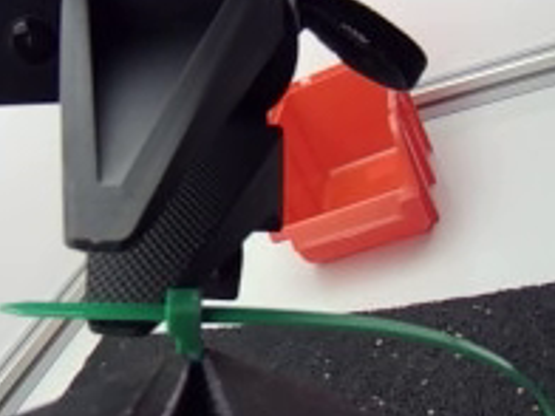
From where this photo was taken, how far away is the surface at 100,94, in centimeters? 11.6 centimeters
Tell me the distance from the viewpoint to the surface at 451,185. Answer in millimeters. 642 millimeters
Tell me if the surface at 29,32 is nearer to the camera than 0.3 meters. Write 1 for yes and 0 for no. 1
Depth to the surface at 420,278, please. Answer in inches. 21.3 inches
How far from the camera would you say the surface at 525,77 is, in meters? 0.730 meters
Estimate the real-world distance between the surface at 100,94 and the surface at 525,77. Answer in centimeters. 71.3 centimeters
